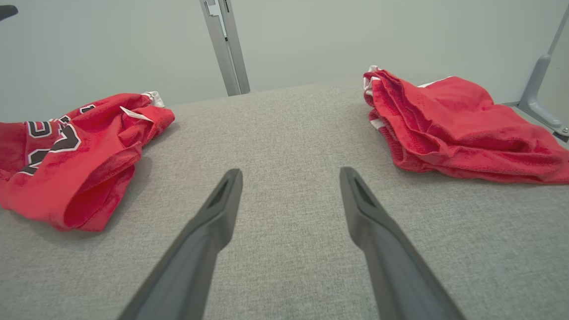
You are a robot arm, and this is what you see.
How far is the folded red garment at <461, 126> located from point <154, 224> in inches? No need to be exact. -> 12 inches
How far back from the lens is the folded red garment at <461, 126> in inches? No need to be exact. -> 9 inches
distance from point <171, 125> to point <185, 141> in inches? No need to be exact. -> 3 inches
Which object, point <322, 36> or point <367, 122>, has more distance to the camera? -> Point <322, 36>
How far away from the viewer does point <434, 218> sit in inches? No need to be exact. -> 8 inches
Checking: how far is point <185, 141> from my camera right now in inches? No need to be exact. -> 12 inches
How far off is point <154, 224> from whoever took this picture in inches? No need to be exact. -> 8 inches
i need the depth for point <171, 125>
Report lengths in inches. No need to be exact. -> 14 inches
